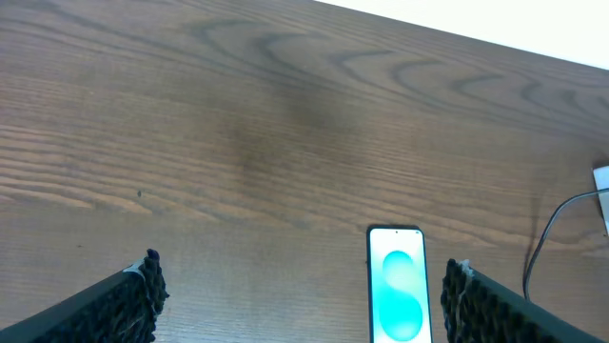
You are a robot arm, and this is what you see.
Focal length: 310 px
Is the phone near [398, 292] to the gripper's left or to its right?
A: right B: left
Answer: A
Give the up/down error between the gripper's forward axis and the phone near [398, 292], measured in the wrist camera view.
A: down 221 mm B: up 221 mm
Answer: A
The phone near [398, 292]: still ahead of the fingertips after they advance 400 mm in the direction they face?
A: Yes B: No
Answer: B
